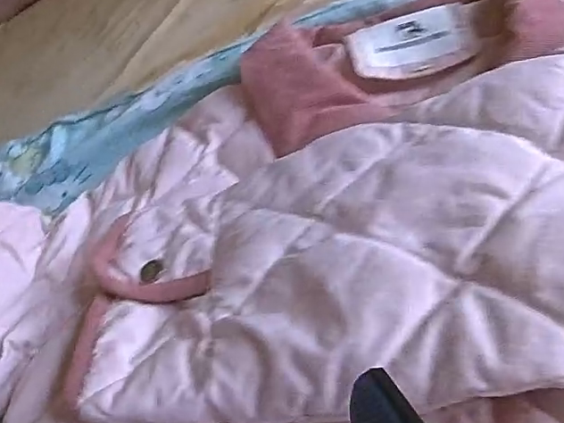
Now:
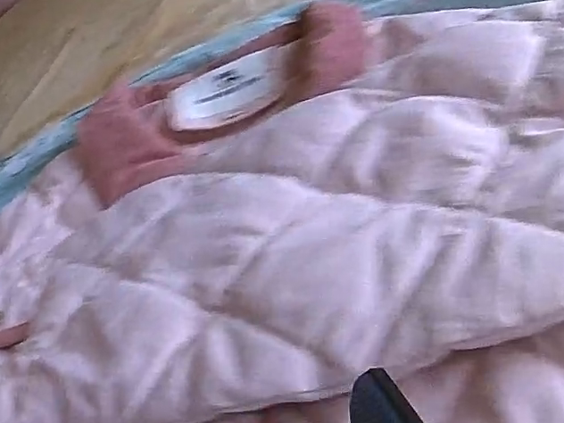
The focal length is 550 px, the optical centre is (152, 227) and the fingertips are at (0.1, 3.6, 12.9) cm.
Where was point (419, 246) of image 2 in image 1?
out of view
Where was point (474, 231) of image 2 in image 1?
out of view
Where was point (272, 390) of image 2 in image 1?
[535, 373]
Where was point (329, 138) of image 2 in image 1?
[558, 103]
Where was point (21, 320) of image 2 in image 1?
[194, 271]
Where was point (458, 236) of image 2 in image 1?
out of view
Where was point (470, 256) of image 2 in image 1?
out of view
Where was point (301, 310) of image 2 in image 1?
out of view
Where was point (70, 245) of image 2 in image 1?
[248, 190]
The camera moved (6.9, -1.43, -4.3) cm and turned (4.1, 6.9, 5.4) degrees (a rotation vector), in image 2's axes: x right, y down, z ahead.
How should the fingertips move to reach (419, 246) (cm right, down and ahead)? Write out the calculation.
Same point in image 1: out of view, so can't triangulate
Depth by eye ≈ 20.1 cm
Right of the camera ≈ 10.7 cm
Down from the camera ≈ 0.8 cm
From the fingertips = (right, down, depth) − fingertips = (10.7, 0.8, 20.1) − (0.1, 3.6, 12.9) = (10.6, -2.8, 7.2) cm
Between the fingers? no
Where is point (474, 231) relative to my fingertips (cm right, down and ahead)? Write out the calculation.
Same point in image 1: out of view, so can't triangulate
Depth by eye ≈ 19.1 cm
Right of the camera ≈ 12.8 cm
Down from the camera ≈ 0.2 cm
From the fingertips = (right, down, depth) − fingertips = (12.8, 0.2, 19.1) − (0.1, 3.6, 12.9) = (12.7, -3.4, 6.2) cm
Between the fingers? no
